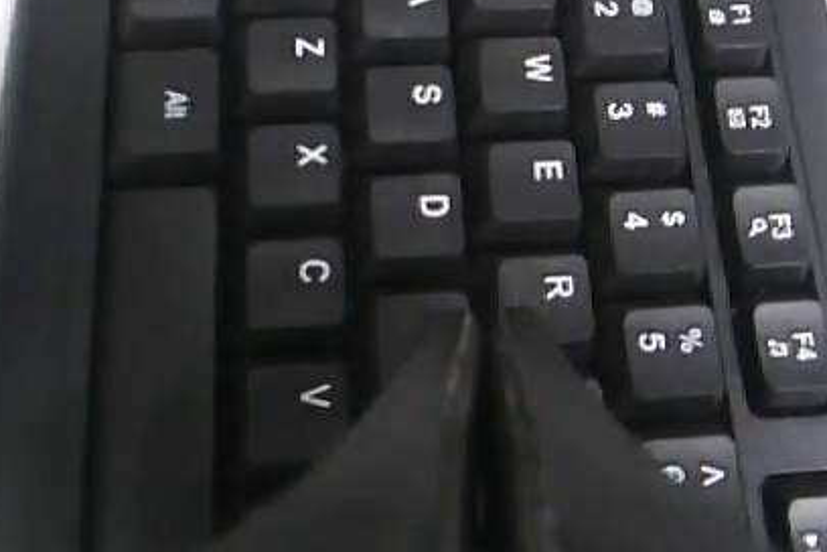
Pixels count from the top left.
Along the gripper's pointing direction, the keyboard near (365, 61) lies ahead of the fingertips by 0.06 m.
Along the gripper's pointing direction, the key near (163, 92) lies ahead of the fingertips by 0.05 m.
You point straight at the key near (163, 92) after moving 0.05 m left and 0.03 m up.
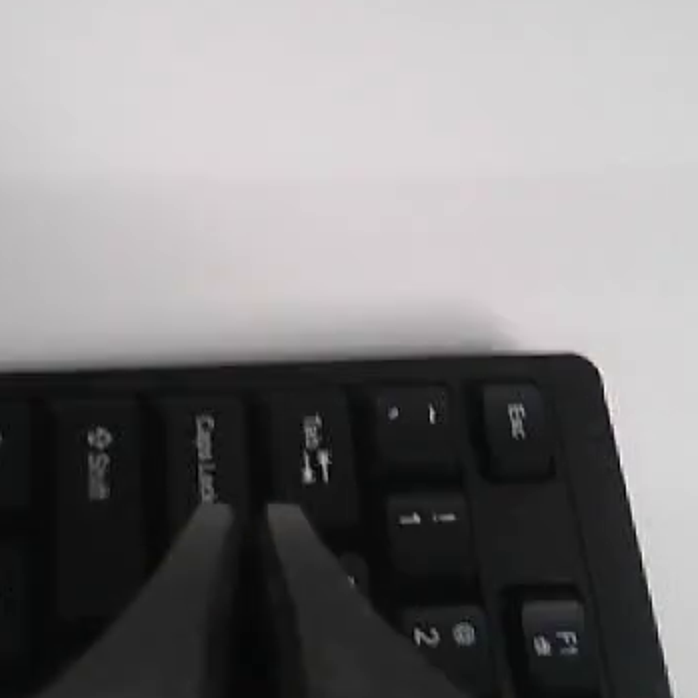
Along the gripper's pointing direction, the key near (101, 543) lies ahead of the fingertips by 0.04 m.
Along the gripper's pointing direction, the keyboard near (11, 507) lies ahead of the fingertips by 0.05 m.
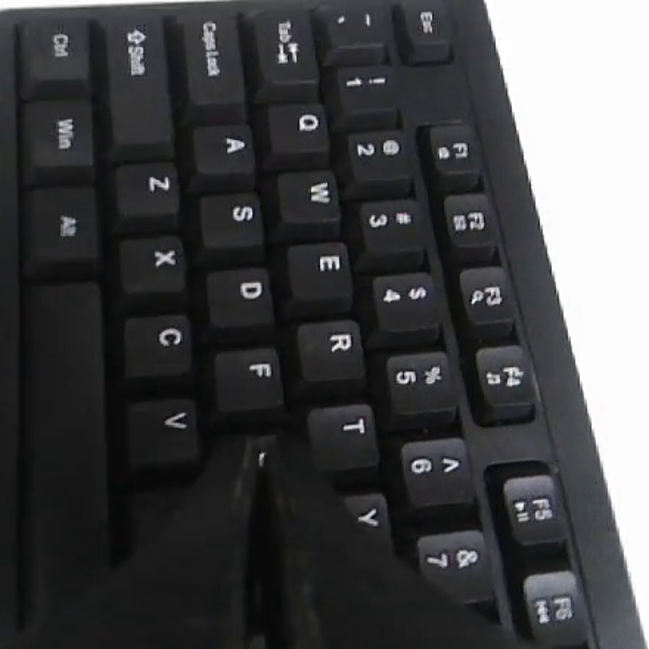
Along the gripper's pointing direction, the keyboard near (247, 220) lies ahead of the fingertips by 0.07 m.
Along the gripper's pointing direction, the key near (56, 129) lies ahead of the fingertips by 0.08 m.
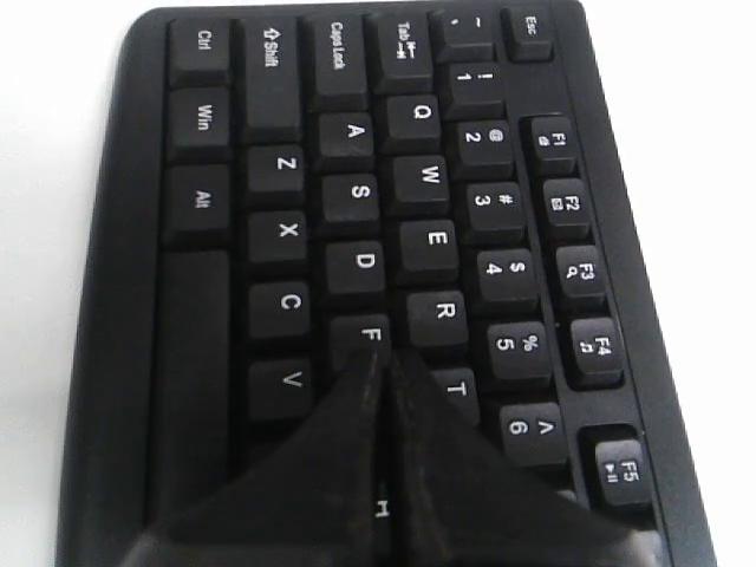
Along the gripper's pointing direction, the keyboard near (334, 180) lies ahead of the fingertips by 0.05 m.
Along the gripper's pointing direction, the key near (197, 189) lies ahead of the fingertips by 0.05 m.
